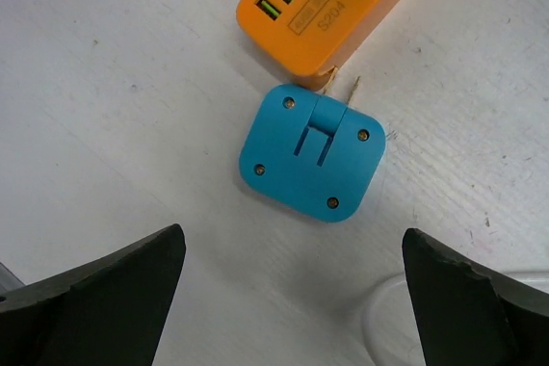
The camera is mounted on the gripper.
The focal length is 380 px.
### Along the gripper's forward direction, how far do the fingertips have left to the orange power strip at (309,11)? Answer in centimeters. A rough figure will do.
approx. 9 cm

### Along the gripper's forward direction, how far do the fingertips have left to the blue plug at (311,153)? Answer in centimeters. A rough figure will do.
approx. 5 cm

